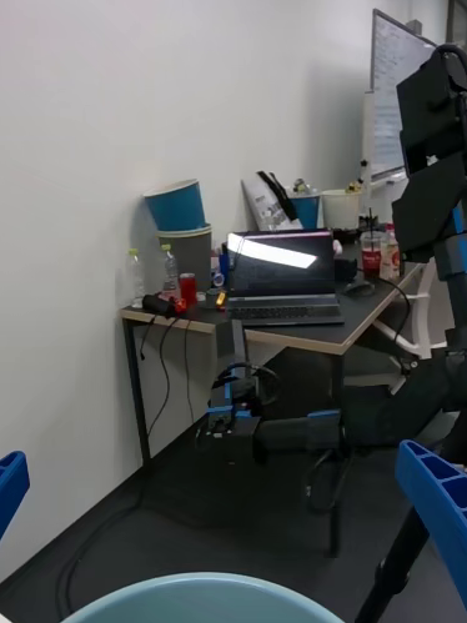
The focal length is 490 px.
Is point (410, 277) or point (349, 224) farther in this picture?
point (349, 224)

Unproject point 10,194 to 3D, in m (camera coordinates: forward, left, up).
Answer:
(1.292, 0.600, 0.317)

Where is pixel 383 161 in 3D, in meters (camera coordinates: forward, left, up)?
(3.157, -0.950, 0.949)

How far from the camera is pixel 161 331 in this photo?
74.72 inches

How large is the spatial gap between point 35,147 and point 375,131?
2.193 m

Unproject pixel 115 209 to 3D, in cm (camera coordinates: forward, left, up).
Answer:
(163.5, 39.6, 34.4)

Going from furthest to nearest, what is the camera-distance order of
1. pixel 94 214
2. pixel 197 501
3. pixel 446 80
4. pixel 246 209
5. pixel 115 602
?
pixel 246 209
pixel 197 501
pixel 94 214
pixel 446 80
pixel 115 602

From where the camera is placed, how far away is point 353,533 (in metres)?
1.595

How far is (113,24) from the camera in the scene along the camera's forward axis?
152.8cm

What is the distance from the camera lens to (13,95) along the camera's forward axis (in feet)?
4.150

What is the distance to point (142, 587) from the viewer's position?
0.219 meters

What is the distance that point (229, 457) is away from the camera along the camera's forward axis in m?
0.425

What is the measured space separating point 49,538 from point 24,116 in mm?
1293

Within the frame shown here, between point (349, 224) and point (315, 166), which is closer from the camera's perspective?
point (349, 224)

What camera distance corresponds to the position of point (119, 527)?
1.654 metres

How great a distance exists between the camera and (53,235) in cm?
142.9

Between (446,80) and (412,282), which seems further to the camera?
(412,282)

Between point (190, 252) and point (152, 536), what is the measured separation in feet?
3.220

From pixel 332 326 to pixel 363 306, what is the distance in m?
0.204

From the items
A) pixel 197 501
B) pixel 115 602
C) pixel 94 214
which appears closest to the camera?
pixel 115 602

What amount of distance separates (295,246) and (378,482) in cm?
93.2

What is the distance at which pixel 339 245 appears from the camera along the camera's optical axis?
2.185 metres

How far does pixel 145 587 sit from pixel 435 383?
9.07 inches
